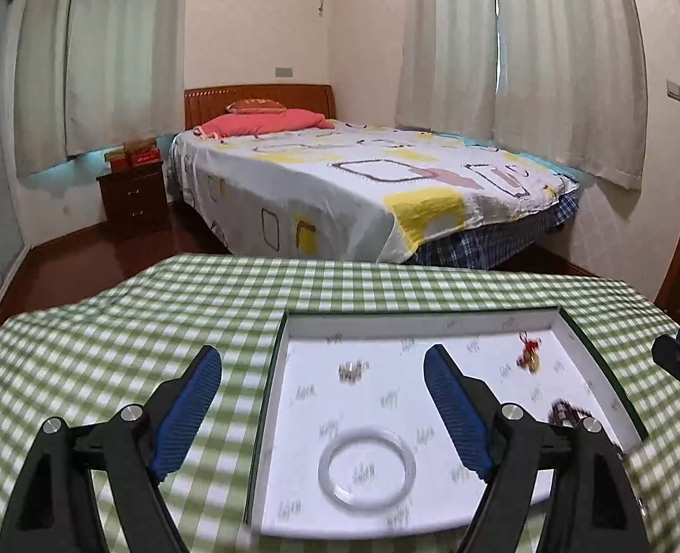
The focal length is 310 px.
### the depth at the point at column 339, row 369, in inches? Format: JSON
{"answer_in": 10.9}

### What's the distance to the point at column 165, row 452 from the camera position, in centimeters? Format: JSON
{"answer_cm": 6.1}

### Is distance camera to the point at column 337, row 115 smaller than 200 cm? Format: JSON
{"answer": false}

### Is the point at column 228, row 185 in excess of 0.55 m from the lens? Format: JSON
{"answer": true}

